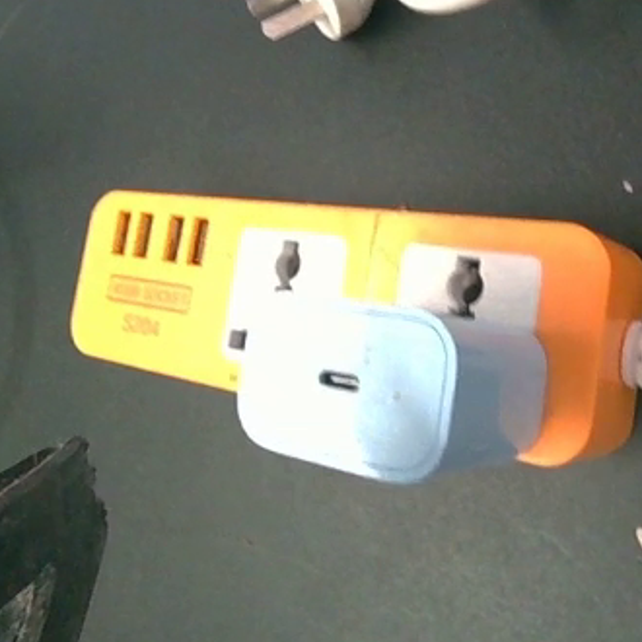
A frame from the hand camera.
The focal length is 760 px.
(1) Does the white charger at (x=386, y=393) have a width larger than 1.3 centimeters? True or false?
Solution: True
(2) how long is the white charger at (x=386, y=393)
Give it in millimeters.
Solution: 56 millimeters or so.
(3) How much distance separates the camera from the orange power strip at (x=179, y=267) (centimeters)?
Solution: About 20.5 centimeters.
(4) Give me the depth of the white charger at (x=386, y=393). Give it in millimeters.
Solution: Close to 120 millimeters.
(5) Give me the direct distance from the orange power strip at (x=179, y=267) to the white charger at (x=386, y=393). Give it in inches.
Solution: Roughly 4.1 inches.
